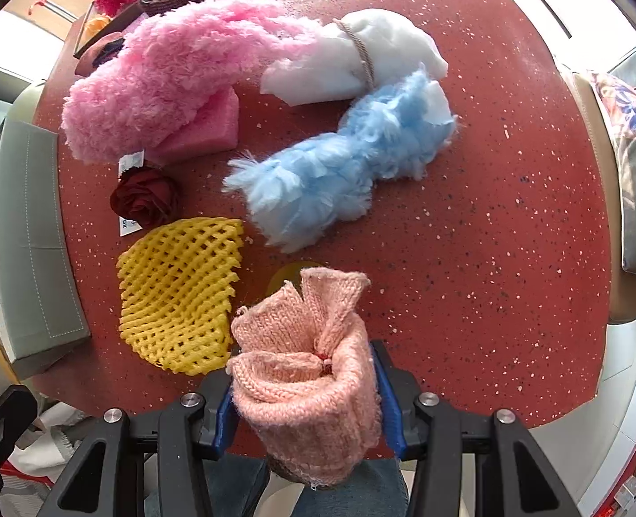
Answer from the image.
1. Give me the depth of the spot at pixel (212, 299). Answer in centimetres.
15.7
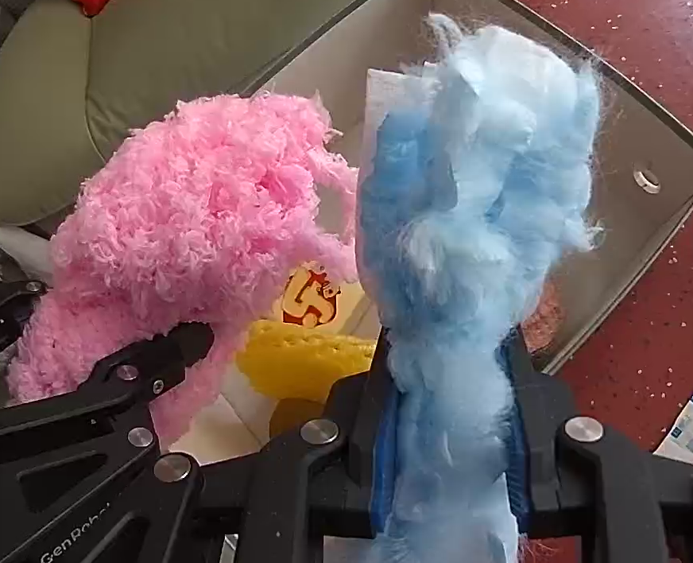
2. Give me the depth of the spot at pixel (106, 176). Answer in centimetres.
14.1
